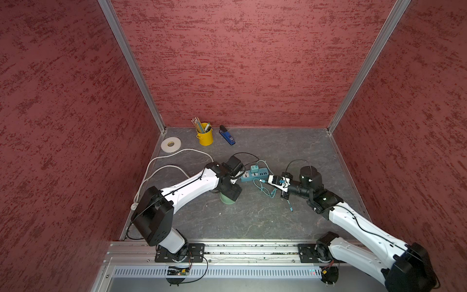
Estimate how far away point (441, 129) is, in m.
0.59
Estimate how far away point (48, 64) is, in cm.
51.7
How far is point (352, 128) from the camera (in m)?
1.04
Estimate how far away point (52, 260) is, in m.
0.53
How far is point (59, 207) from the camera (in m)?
0.55
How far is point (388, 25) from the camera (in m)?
0.76
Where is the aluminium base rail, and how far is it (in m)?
(209, 266), 0.732 m
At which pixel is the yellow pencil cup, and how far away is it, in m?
(205, 138), 1.077 m
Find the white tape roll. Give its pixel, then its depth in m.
(169, 144), 1.131 m
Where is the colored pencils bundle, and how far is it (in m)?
(195, 121), 1.023 m
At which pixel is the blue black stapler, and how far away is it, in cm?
(222, 130), 117.6 cm
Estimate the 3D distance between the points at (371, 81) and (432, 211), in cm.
62.2
